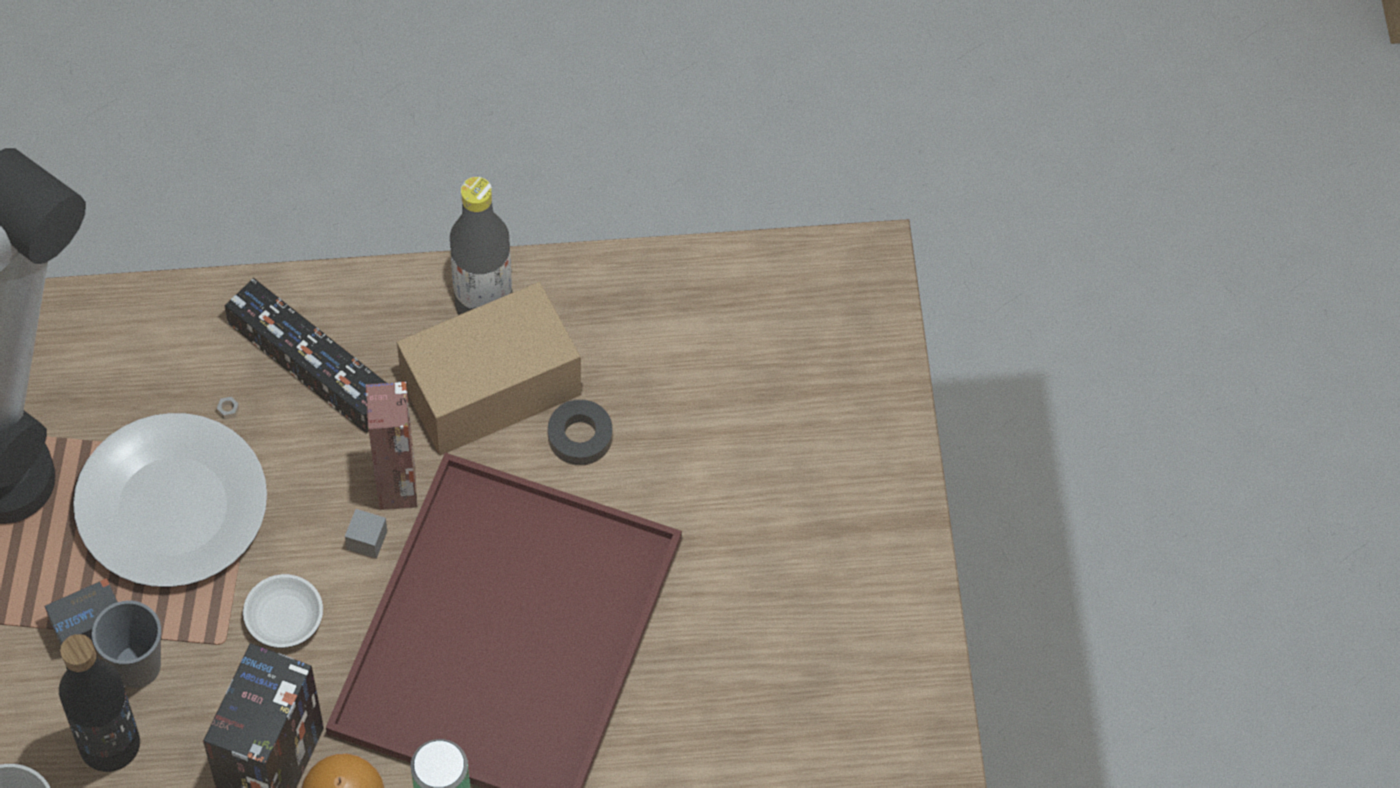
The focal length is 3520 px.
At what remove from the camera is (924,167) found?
475.0 cm

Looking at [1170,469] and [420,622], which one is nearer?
[420,622]

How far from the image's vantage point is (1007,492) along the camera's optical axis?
4529mm

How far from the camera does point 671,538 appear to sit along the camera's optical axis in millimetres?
3524

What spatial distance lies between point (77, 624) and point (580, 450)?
52.8 centimetres

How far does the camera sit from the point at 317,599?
347.3cm

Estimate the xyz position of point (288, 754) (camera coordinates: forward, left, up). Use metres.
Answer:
(3.319, 0.388, -0.340)

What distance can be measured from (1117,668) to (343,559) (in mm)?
1276

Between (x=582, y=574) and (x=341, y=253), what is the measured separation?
4.166 ft

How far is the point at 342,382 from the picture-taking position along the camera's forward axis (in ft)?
11.670

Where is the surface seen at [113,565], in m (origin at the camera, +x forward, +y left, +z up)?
(3.479, 0.579, -0.169)

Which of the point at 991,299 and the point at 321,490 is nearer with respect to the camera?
the point at 321,490

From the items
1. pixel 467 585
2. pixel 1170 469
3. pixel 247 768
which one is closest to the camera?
pixel 247 768

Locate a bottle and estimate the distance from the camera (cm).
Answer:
(97, 707), 327.4 cm

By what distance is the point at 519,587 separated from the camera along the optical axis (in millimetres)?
3499

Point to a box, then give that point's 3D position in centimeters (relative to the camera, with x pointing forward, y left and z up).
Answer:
[265,723], at (326.1, 40.2, -30.5)

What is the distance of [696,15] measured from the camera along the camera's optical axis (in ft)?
15.925

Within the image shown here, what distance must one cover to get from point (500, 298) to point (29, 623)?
1.862ft

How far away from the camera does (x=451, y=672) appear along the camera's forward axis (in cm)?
345.6
